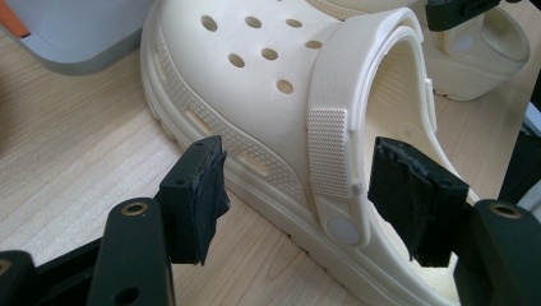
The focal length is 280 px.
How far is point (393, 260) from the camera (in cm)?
13.0
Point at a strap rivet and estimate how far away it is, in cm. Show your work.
Location: (345, 231)
Endpoints: (327, 222), (359, 238)
Apparent size = √((359 − 327)² + (238 − 222)²) = 36 px
Actual size ≈ 1.6 cm
Distance from the camera = focal length × actual size / apparent size = 280 × 1.6 / 36 = 12.4 cm
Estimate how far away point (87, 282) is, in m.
0.06
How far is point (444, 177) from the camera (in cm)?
7.2
